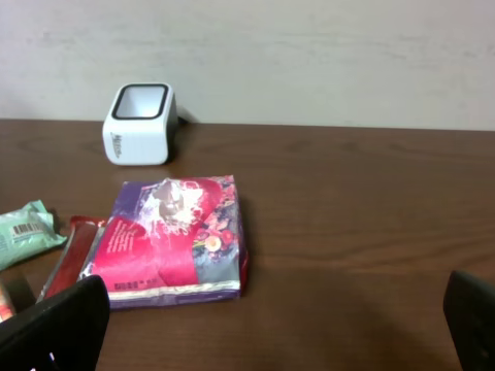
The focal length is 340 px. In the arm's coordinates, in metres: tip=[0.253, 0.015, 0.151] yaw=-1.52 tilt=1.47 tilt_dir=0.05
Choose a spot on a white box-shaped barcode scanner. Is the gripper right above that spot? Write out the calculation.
White box-shaped barcode scanner: pixel (140, 125)
Spot straight below the gripper: below the picture
Gap right in the picture ≈ -0.178 m
Gap up in the picture ≈ 0.362 m
Picture right, in the arm's axes = (cos(yaw), sin(yaw)) = (cos(-1.52), sin(-1.52)) = (0.051, -0.999)
Picture up, in the arm's axes = (-sin(yaw), cos(yaw)) = (0.999, 0.051)
Move = gap right · picture right + gap up · picture up = -0.178 · (0.051, -0.999) + 0.362 · (0.999, 0.051) = (0.353, 0.196) m
Target = tip + move = (0.253, 0.015) + (0.353, 0.196) = (0.606, 0.211) m
Length of the move = √(0.353² + 0.196²) = 0.404 m
Lined up (within 0.02 m)? 0.404 ≥ 0.02, so no
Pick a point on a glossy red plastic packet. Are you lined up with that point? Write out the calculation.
Glossy red plastic packet: pixel (87, 227)
Spot straight below the gripper: below the picture
Gap right in the picture ≈ -0.185 m
Gap up in the picture ≈ 0.199 m
Picture right, in the arm's axes = (cos(yaw), sin(yaw)) = (cos(-1.52), sin(-1.52)) = (0.051, -0.999)
Picture up, in the arm's axes = (-sin(yaw), cos(yaw)) = (0.999, 0.051)
Move = gap right · picture right + gap up · picture up = -0.185 · (0.051, -0.999) + 0.199 · (0.999, 0.051) = (0.189, 0.195) m
Target = tip + move = (0.253, 0.015) + (0.189, 0.195) = (0.442, 0.210) m
Length of the move = √(0.189² + 0.195²) = 0.272 m
Lined up (within 0.02 m)? 0.272 ≥ 0.02, so no
